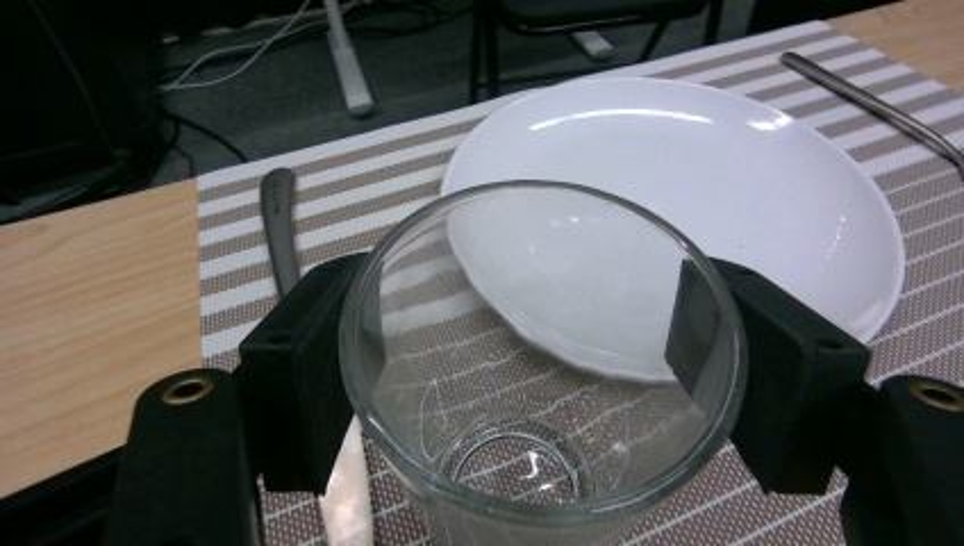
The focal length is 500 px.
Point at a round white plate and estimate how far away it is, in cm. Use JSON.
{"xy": [680, 146], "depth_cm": 26.9}
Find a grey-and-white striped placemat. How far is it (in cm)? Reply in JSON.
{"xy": [369, 176], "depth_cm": 27.4}
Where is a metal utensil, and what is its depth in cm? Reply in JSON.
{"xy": [799, 62], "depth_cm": 32.4}
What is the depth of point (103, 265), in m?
0.241
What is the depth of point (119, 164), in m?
1.170
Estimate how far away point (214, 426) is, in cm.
6.0
